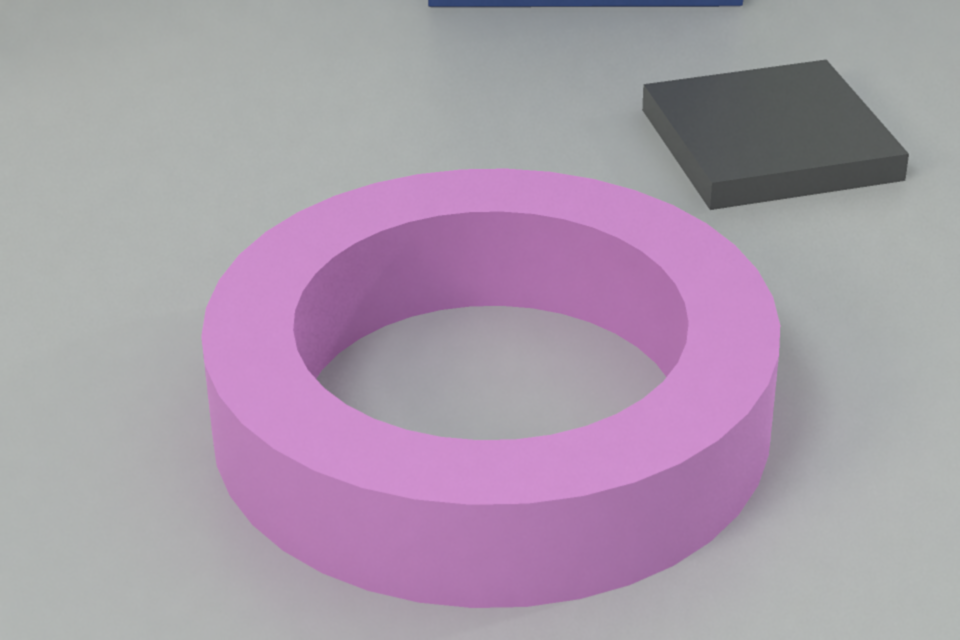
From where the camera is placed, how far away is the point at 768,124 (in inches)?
18.45

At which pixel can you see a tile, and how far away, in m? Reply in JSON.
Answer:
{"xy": [772, 134], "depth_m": 0.465}

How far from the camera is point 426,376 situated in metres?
0.400

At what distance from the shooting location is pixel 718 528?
0.359 meters

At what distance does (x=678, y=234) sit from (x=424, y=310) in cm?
5.8

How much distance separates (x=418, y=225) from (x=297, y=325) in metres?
0.039

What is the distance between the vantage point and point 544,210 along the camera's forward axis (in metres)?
0.406

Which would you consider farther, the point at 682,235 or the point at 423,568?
the point at 682,235

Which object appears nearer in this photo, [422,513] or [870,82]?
[422,513]

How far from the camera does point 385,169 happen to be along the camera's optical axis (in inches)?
18.40

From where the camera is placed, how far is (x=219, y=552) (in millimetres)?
357

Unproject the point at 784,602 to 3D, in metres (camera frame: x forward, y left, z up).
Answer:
(0.345, -0.054, -0.050)

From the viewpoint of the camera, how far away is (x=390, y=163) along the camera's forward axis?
47.0 centimetres

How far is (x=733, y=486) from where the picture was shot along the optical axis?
35.7cm

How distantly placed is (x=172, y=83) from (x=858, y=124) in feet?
0.573

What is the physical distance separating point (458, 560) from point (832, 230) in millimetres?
149

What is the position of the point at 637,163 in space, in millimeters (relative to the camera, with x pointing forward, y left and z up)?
(469, -38, 38)

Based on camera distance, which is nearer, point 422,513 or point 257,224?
point 422,513
